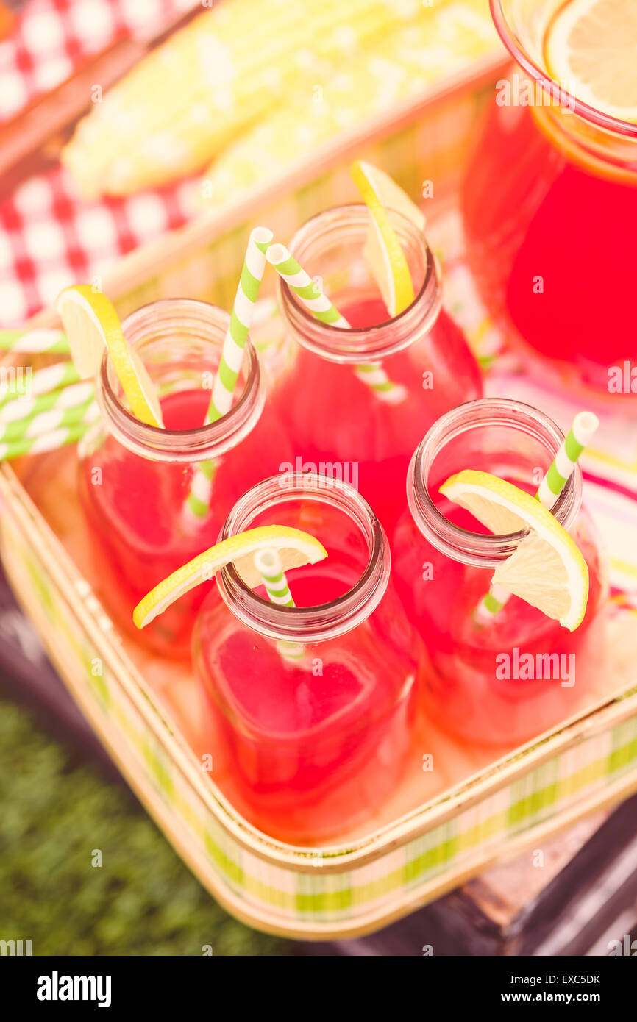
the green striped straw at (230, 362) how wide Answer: Something like 6 mm.
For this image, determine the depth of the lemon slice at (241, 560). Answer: Depth: 544 mm.
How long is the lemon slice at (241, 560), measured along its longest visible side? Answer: I'd say 59 mm.
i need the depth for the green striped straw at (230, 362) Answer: Close to 545 mm.
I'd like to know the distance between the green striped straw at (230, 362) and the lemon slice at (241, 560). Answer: It comes to 64 mm.
